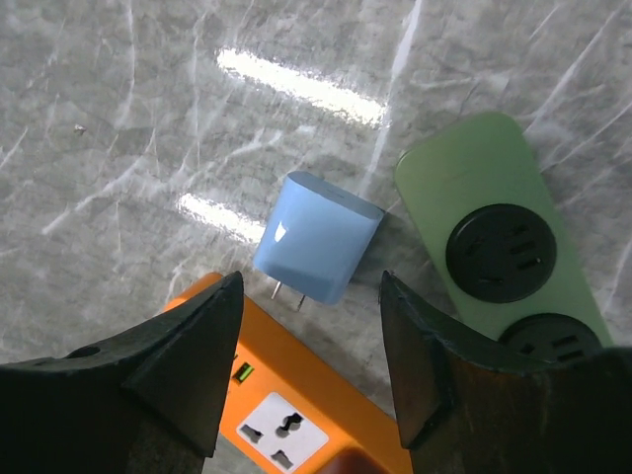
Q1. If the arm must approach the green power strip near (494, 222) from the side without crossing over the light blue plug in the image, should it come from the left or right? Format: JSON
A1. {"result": "right"}

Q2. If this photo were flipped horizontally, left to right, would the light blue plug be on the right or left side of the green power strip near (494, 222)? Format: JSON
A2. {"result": "right"}

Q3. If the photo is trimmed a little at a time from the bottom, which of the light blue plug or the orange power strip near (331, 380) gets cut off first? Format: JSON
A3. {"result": "the orange power strip"}

